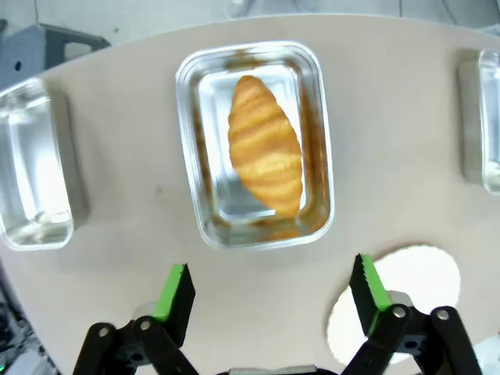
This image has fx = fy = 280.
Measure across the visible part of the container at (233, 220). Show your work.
Real size ≈ 12.8 cm
Edges: (185, 155), (329, 137)
Size in the image = √((329 − 185)² + (155 − 137)²) = 145 px
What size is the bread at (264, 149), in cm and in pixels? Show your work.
Real size ≈ 12.5 cm
Edges: (259, 80), (269, 207)
Size in the image = √((269 − 259)² + (207 − 80)²) = 127 px
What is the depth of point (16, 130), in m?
0.28
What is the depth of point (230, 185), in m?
0.30
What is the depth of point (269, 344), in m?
0.36
